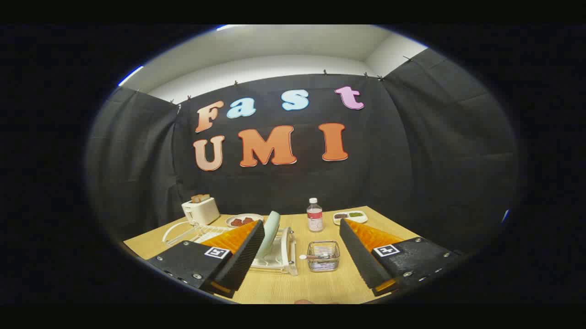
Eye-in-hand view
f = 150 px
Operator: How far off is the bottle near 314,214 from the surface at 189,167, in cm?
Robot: around 90.0 centimeters
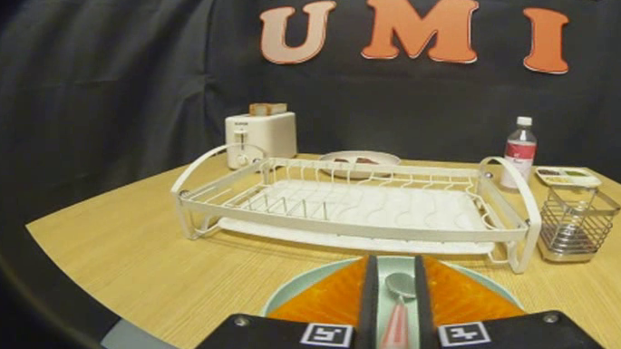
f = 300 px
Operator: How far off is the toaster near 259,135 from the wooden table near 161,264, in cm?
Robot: around 45.3 centimeters
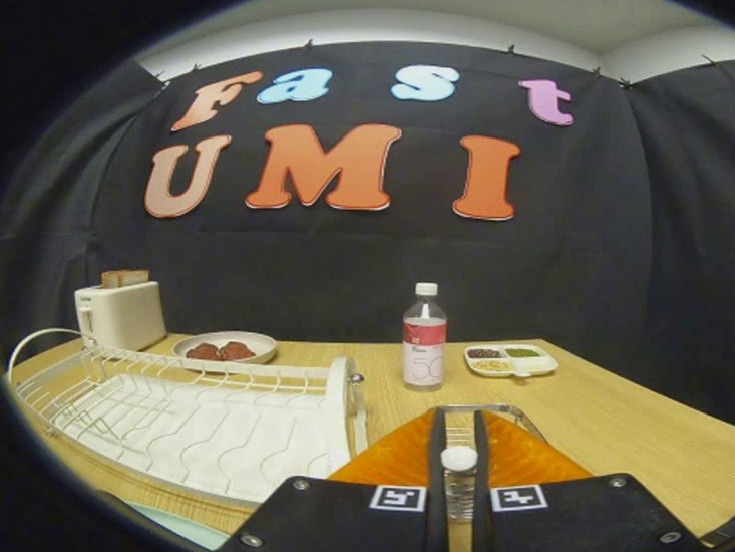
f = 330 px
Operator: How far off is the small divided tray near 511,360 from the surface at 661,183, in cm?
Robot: around 74.9 centimeters
